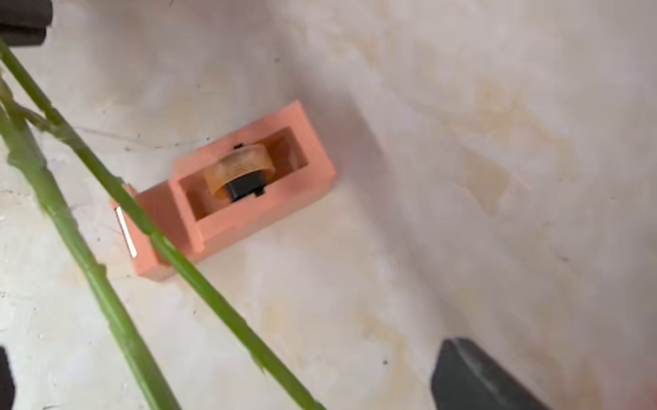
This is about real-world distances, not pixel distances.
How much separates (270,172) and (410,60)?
0.471 feet

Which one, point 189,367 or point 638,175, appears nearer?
point 189,367

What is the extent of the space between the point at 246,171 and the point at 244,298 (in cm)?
8.4

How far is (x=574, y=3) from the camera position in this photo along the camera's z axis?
1.215ft

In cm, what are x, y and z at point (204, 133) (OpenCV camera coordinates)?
(-8.3, -4.5, 30.8)

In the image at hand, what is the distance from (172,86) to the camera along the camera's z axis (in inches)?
12.19

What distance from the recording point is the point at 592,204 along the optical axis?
34.0 cm

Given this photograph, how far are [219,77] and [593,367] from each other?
10.48 inches

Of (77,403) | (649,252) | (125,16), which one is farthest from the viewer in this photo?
(649,252)

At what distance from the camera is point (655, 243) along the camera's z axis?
341 mm

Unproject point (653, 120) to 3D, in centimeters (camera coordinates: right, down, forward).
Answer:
(20.2, -5.6, 35.9)

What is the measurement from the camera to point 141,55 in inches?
12.22

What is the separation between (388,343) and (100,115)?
0.22 metres

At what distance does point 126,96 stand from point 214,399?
18.5cm

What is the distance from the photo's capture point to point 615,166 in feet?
1.14

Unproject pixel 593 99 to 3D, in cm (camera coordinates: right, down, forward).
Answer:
(16.8, -6.9, 35.6)

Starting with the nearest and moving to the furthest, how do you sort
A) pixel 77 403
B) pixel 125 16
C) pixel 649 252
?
pixel 77 403, pixel 125 16, pixel 649 252

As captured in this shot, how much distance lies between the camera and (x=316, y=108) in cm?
32.4

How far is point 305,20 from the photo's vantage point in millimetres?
335

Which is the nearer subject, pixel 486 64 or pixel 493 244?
pixel 493 244

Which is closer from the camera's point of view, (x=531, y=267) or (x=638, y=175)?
(x=531, y=267)

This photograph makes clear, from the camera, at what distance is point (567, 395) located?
315 millimetres

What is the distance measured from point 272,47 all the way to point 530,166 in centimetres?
17.9
